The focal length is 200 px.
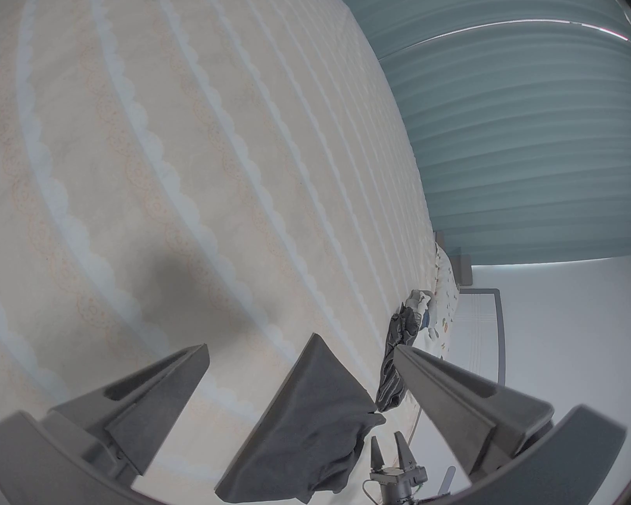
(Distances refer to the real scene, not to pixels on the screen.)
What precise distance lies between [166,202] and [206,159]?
0.172 feet

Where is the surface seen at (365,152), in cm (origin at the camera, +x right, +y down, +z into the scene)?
(11.4, -21.9, 41.7)

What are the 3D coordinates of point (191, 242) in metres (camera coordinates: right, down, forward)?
(-0.093, -0.008, 0.136)

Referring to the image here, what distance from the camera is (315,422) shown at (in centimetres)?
21.0

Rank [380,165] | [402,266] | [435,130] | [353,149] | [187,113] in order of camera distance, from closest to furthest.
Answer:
[187,113], [353,149], [380,165], [402,266], [435,130]

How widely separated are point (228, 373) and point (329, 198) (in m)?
0.246

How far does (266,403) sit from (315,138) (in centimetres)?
33.9

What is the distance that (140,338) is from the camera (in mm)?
99

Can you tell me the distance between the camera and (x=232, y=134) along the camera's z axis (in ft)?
0.543

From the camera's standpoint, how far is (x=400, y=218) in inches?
23.06

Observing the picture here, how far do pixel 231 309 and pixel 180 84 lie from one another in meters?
0.206

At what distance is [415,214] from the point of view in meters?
0.800

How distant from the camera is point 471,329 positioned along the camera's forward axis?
3.484ft

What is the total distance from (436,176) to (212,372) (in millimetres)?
1623

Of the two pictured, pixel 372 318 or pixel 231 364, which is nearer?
pixel 231 364

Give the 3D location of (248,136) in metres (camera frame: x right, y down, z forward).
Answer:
(-0.066, -0.117, 0.180)

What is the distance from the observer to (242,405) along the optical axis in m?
0.155

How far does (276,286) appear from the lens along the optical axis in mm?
201

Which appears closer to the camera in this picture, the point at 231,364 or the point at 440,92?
the point at 231,364

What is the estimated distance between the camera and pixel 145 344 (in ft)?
0.333

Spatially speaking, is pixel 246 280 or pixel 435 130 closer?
pixel 246 280

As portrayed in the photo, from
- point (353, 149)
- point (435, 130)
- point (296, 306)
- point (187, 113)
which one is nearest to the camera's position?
point (187, 113)

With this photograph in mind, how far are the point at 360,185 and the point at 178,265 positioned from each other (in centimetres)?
34.0
